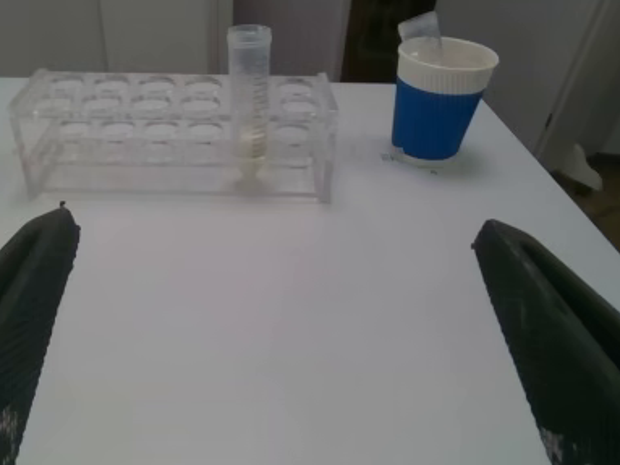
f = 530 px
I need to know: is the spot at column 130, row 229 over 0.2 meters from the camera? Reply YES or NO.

YES

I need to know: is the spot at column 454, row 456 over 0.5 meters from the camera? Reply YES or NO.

NO

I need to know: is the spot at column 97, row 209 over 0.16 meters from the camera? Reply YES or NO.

YES

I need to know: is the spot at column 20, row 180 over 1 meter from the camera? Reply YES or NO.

NO

